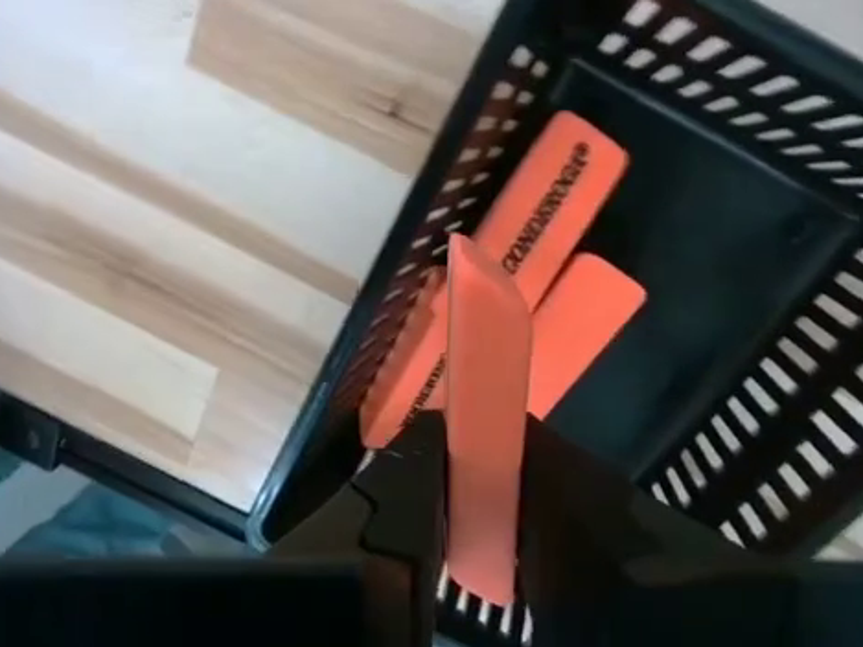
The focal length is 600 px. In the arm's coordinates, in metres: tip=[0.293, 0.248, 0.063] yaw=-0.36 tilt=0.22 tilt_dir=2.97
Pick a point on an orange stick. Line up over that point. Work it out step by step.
Orange stick: pixel (484, 414)
Going straight down, the gripper lands at: (475, 433)
Error right in the image ~ 0.003 m
Error up in the image ~ 0.016 m
Image right, in the arm's axes = (cos(yaw), sin(yaw)) = (cos(-0.36), sin(-0.36)) = (0.936, -0.352)
Image up, in the arm's axes = (-sin(yaw), cos(yaw)) = (0.352, 0.936)
Move = error right * image right + error up * image up = 0.003 * (0.936, -0.352) + 0.016 * (0.352, 0.936) = (0.008, 0.014) m
New position = tip + move = (0.293, 0.248) + (0.008, 0.014) = (0.301, 0.262) m
Distance to move = sqrt(0.008**2 + 0.014**2) = 0.016 m
Lined up to begin with (within 0.02 m)? 0.016 < 0.02, so yes
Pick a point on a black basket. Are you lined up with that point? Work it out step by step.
Black basket: pixel (786, 315)
Going straight down, the gripper lands at: (475, 433)
Error right in the image ~ 0.073 m
Error up in the image ~ 0.003 m
Image right, in the arm's axes = (cos(yaw), sin(yaw)) = (cos(-0.36), sin(-0.36)) = (0.936, -0.352)
Image up, in the arm's axes = (-sin(yaw), cos(yaw)) = (0.352, 0.936)
Move = error right * image right + error up * image up = 0.073 * (0.936, -0.352) + 0.003 * (0.352, 0.936) = (0.069, -0.023) m
New position = tip + move = (0.293, 0.248) + (0.069, -0.023) = (0.362, 0.225) m
Distance to move = sqrt(0.069**2 + (-0.023)**2) = 0.073 m
Lined up (within 0.02 m)? 0.073 >= 0.02, so no
